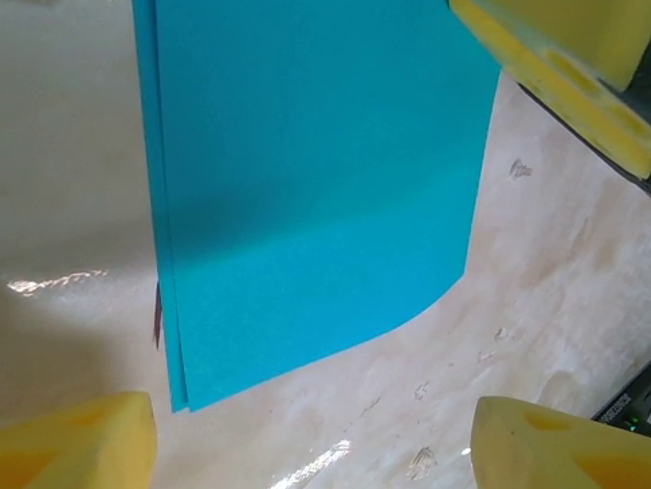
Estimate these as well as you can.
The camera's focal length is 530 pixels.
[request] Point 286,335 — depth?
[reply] 124 millimetres
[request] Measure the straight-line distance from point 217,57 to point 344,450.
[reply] 124 millimetres
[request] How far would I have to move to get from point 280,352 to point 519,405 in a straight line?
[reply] 57 millimetres
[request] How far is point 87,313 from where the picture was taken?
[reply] 89 millimetres
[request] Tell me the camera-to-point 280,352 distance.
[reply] 125 millimetres
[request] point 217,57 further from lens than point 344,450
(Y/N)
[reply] N
